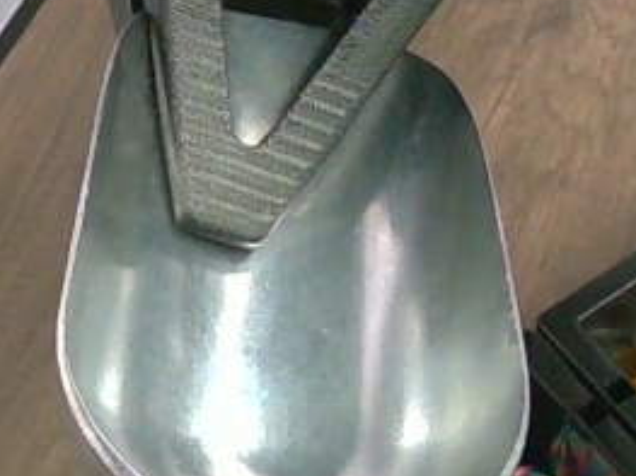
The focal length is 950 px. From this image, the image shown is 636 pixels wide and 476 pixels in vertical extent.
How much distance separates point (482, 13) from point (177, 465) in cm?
39.9

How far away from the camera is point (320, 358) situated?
147 millimetres

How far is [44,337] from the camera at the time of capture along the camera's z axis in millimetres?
439

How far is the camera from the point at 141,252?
14.1 cm

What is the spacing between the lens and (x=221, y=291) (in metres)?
0.150

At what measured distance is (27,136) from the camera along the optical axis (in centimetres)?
52.1

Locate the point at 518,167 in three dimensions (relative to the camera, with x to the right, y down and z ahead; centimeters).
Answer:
(8.7, -2.9, 42.7)

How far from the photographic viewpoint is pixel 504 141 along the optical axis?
1.436 ft

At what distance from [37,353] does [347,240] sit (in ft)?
1.017

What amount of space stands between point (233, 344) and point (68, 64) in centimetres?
43.7

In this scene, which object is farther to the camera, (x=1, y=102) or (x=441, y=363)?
(x=1, y=102)

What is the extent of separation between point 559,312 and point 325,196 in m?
0.149

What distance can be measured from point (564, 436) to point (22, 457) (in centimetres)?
23.8

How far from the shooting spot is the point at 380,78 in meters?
0.160

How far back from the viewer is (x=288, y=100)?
0.528 feet

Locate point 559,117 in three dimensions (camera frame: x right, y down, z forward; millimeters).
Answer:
(107, -52, 438)

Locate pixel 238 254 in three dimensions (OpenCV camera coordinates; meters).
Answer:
(-0.013, 0.003, 0.155)

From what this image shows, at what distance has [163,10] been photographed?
0.497 feet

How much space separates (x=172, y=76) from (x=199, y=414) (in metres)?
0.053
